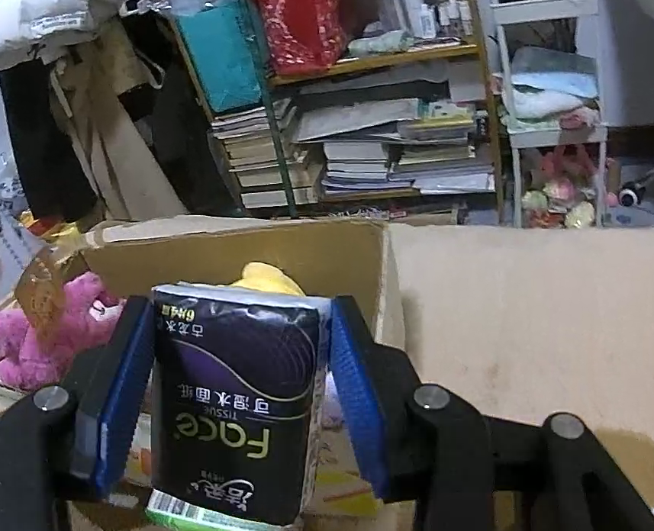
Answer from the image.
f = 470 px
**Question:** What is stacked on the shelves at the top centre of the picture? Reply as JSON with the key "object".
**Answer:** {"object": "books and papers"}

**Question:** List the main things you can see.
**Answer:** Tissue pack, cardboard box, plush toys, shelves, books and papers, hanging clothes, white ladder-like rack

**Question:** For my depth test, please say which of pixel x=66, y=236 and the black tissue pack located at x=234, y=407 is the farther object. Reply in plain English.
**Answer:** Of pixel x=66, y=236 and the black tissue pack located at x=234, y=407, the one farther from the camera is pixel x=66, y=236.

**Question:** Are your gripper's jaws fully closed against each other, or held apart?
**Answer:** Held apart, around an object

